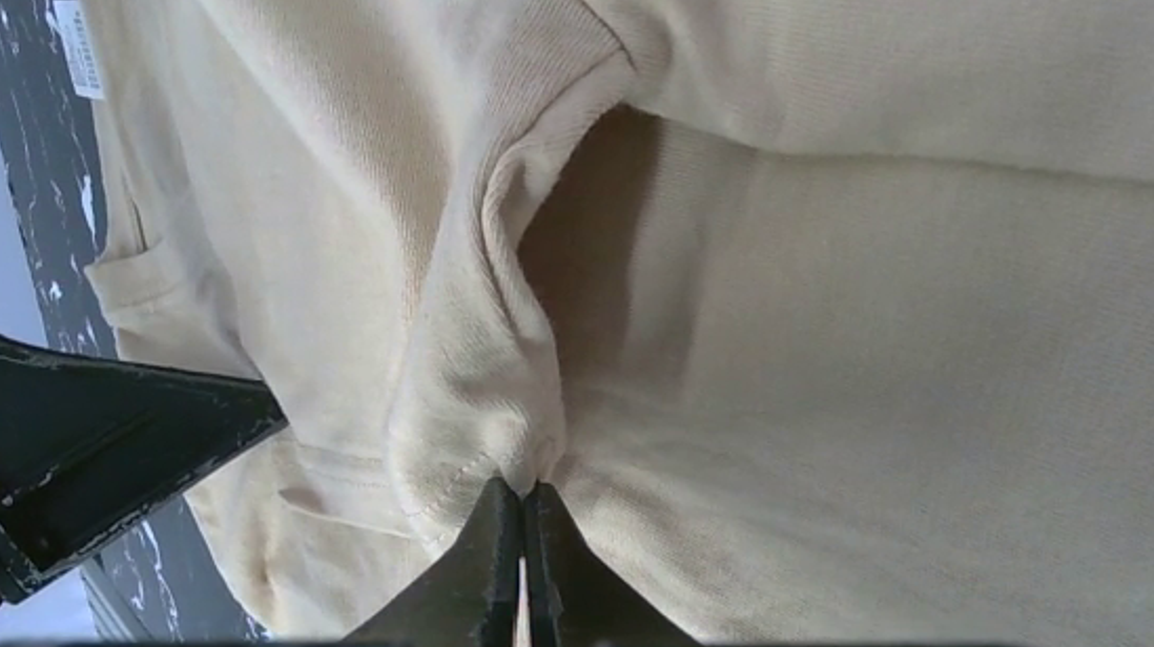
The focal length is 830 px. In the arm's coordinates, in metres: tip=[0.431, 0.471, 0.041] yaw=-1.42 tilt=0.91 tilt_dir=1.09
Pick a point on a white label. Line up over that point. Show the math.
White label: at (87, 85)
Spot straight below the gripper: (588, 464)
Gap right in the image ≈ -0.231 m
Gap up in the image ≈ 0.066 m
Image right, in the arm's axes = (cos(yaw), sin(yaw)) = (cos(-1.42), sin(-1.42)) = (0.150, -0.989)
Image up, in the arm's axes = (-sin(yaw), cos(yaw)) = (0.989, 0.150)
Move = gap right * image right + gap up * image up = -0.231 * (0.150, -0.989) + 0.066 * (0.989, 0.150) = (0.031, 0.238) m
New position = tip + move = (0.431, 0.471) + (0.031, 0.238) = (0.462, 0.709) m
Distance to move = sqrt(0.031^2 + 0.238^2) = 0.240 m
Lined up before the move (within 0.02 m)? 0.240 >= 0.02, so no
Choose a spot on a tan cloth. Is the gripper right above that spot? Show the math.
Tan cloth: at (749, 211)
Spot straight below the gripper: (588, 464)
Gap right in the image ≈ 0.027 m
Gap up in the image ≈ 0.052 m
Image right, in the arm's axes = (cos(yaw), sin(yaw)) = (cos(-1.42), sin(-1.42)) = (0.150, -0.989)
Image up, in the arm's axes = (-sin(yaw), cos(yaw)) = (0.989, 0.150)
Move = gap right * image right + gap up * image up = 0.027 * (0.150, -0.989) + 0.052 * (0.989, 0.150) = (0.055, -0.019) m
New position = tip + move = (0.431, 0.471) + (0.055, -0.019) = (0.486, 0.452) m
Distance to move = sqrt(0.055^2 + (-0.019)^2) = 0.058 m
Lined up (within 0.02 m)? 0.058 >= 0.02, so no
